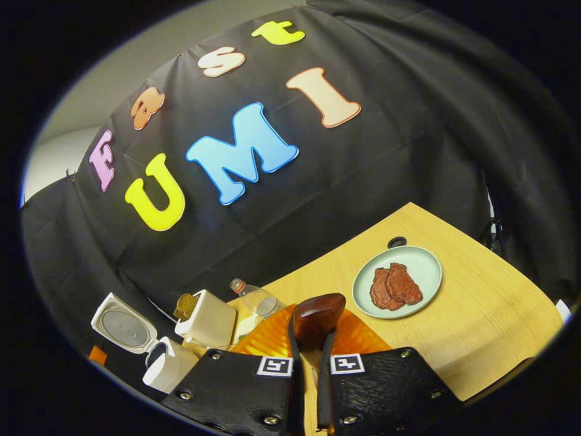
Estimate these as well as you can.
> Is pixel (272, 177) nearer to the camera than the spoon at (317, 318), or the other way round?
spoon at (317, 318)
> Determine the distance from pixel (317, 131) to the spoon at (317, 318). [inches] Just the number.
25.4
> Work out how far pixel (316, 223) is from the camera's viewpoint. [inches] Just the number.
27.4
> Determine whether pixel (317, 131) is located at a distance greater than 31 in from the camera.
No.
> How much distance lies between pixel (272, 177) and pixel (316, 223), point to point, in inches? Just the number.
9.6
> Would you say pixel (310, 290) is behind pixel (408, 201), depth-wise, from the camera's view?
No.
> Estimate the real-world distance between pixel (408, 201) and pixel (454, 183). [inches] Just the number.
8.8
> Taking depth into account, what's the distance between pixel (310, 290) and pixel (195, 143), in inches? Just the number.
27.7
